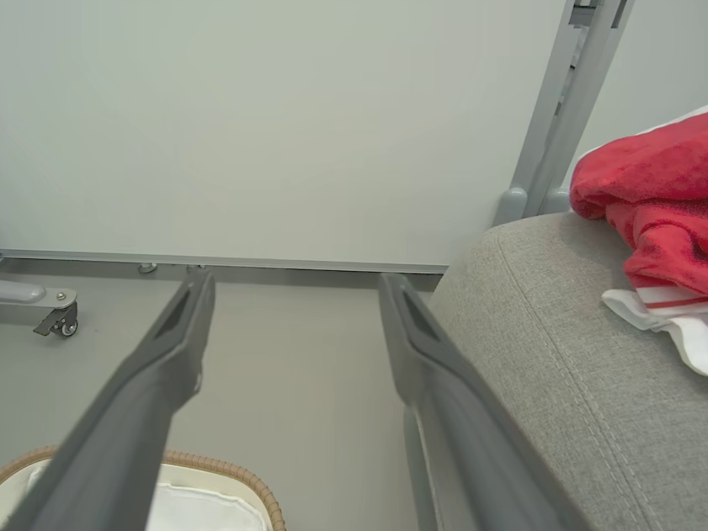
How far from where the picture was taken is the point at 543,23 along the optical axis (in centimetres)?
55.2

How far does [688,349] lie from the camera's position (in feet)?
0.857

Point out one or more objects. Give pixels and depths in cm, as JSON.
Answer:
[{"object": "seat", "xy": [568, 353], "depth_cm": 30.0}]

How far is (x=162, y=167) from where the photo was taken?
2.065 ft

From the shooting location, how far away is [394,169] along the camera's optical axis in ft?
2.168

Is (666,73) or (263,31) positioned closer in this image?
(263,31)

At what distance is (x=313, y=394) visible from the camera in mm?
628

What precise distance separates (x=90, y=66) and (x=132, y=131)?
0.350ft

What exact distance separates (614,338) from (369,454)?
0.368m

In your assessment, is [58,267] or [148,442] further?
[58,267]

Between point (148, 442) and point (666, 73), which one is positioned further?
point (666, 73)

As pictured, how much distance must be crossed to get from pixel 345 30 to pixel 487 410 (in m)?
0.571

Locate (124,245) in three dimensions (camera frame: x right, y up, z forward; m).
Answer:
(-0.433, 0.037, 0.720)

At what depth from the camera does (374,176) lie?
0.666m

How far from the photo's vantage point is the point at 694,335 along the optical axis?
0.866ft

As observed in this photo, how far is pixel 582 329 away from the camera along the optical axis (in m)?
0.307

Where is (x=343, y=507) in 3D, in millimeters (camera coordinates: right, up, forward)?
(-13, -292, 509)

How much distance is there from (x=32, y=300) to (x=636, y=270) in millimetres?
796
